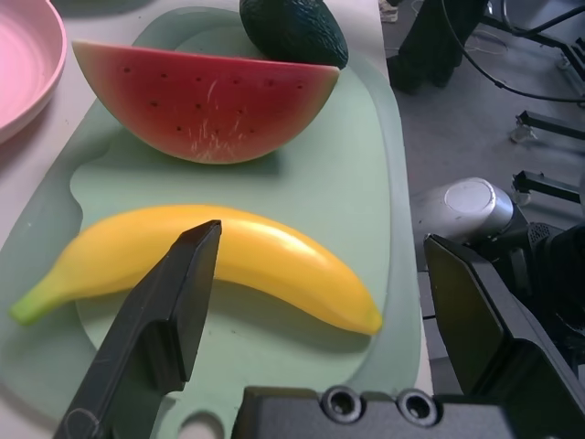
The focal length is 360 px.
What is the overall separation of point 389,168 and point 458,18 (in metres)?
1.301

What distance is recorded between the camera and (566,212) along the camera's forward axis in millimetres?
1331

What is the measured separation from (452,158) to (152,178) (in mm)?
1297

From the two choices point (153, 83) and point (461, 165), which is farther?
point (461, 165)

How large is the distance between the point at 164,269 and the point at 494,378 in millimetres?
84

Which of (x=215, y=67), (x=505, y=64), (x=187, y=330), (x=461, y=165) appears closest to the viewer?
(x=187, y=330)

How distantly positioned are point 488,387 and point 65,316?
0.167 metres

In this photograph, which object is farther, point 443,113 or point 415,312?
point 443,113

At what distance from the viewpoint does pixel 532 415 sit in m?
0.076

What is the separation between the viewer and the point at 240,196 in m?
0.222

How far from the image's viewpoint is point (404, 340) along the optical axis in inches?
7.61

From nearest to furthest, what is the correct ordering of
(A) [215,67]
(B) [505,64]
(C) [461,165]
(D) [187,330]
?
1. (D) [187,330]
2. (A) [215,67]
3. (C) [461,165]
4. (B) [505,64]

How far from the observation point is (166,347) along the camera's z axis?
83 mm

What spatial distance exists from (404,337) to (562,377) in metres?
0.129

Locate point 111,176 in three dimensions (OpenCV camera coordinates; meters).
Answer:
(-0.103, -0.026, 0.206)

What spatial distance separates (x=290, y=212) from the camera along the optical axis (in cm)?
22.5

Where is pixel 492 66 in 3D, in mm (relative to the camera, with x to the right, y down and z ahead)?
(982, -760, 1757)

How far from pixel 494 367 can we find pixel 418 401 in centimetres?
3.3

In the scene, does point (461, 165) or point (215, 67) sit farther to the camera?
point (461, 165)

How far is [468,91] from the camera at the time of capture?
158.7cm

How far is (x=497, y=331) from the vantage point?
0.080 m

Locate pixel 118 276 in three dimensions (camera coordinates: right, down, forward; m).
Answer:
(-0.071, 0.023, 0.148)

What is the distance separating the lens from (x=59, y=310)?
16.2cm
